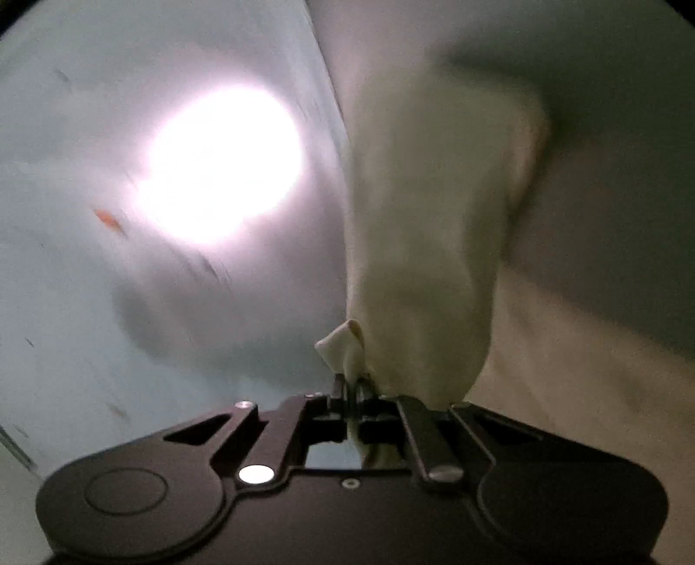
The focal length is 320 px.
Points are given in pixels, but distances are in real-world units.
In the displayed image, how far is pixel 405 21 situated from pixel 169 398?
0.831 meters

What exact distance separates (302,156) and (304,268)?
0.647 ft

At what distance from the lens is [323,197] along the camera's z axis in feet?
1.705

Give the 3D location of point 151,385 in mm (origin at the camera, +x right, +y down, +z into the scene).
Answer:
(-497, 218, 639)

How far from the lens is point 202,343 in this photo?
606mm

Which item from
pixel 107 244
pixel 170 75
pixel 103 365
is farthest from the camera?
pixel 103 365

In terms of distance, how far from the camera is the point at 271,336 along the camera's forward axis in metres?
0.624

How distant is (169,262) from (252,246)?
16.4 cm

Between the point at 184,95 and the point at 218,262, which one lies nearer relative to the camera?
the point at 184,95

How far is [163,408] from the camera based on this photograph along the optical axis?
67.8 centimetres

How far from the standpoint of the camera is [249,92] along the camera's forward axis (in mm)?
410

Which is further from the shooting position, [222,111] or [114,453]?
[222,111]

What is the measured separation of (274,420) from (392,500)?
0.041 meters

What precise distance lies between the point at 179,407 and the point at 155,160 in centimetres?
57.9

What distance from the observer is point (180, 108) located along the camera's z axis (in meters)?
0.391

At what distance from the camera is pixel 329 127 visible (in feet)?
1.519

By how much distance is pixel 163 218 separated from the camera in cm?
47.1

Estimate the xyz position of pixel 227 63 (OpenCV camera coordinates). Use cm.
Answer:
(-20.3, -36.4, 37.6)

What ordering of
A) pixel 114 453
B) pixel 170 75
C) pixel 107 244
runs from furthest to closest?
pixel 107 244 > pixel 170 75 > pixel 114 453

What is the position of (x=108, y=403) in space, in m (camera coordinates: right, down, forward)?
(-0.679, 0.296, 0.646)

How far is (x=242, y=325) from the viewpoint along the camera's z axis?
60.1 centimetres

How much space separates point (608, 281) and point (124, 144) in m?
0.619
